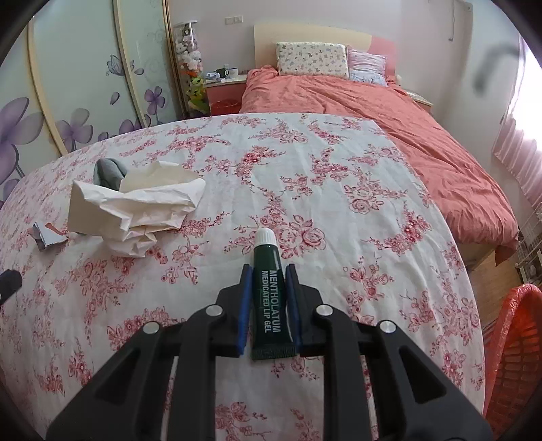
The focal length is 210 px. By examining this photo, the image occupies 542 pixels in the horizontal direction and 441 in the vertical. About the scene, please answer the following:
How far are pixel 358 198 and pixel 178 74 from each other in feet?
8.002

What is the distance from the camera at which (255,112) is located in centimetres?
99.9

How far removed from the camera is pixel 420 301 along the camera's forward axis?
113mm

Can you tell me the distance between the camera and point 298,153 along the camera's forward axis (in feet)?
0.732

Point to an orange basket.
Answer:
(515, 346)

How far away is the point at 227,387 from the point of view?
0.088 metres

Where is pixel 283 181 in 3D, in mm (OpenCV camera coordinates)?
(12, -37, 192)

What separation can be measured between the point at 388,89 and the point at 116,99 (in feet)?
7.479

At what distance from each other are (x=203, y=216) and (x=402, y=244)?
166mm

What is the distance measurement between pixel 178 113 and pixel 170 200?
241.9cm

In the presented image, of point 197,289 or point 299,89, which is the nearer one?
point 197,289

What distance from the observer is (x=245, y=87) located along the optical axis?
1.607 metres

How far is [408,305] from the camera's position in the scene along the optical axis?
0.112 metres

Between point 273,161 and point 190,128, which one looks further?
point 190,128

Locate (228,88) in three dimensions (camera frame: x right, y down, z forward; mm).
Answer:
(-387, -1239, 1622)

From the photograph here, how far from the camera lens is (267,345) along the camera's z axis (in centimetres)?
8.9

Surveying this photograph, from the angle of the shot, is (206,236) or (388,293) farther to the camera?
(206,236)

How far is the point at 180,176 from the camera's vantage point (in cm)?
15.9

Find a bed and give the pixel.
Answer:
(390, 112)
